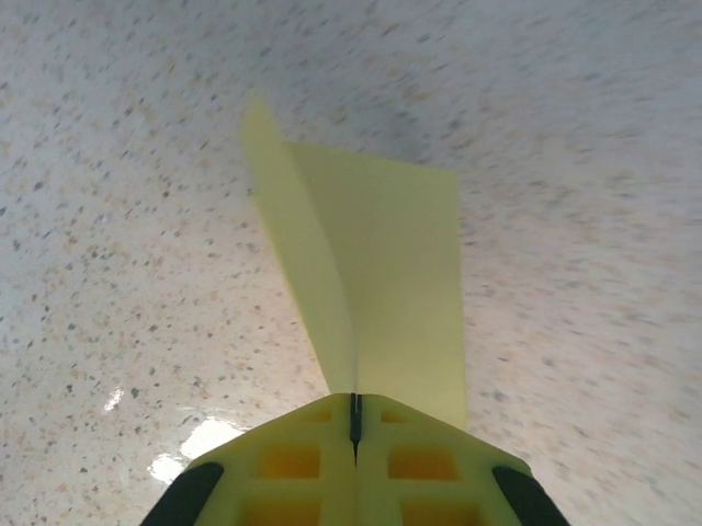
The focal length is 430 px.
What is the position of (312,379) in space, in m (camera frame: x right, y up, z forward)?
(-0.017, -0.050, 0.182)

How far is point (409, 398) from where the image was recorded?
0.18m

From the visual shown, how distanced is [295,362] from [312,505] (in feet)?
0.42

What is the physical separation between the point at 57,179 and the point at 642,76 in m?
0.26

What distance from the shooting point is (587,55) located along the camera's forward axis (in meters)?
0.18

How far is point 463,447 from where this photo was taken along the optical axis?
68mm

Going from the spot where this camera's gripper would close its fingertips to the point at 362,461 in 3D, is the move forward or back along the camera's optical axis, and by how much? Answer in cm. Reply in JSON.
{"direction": "back", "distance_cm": 2.9}

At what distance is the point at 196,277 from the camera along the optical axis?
0.18m

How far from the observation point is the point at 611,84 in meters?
0.18

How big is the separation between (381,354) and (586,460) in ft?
0.33

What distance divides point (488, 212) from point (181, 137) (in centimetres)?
13.5

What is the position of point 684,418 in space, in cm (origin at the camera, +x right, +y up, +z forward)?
(14.6, -6.8, 18.5)

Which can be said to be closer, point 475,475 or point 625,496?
point 475,475

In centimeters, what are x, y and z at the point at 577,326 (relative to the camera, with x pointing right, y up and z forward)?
(9.8, -2.8, 18.4)

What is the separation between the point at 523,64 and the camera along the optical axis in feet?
0.60

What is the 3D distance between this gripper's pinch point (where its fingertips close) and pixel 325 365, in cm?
9.2

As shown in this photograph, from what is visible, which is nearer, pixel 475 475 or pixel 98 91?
pixel 475 475

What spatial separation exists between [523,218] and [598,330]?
0.06 m

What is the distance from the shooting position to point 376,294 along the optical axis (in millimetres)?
184

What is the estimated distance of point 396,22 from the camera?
18.1 cm

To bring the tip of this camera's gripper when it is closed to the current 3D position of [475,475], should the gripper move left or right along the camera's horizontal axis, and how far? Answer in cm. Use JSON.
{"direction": "right", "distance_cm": 1.7}

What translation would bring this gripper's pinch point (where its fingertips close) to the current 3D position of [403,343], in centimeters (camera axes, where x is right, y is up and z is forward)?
(2.1, -0.1, 9.1)

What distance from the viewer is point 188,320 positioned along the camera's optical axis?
0.18m

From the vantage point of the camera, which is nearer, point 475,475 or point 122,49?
point 475,475

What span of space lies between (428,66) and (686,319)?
157 mm
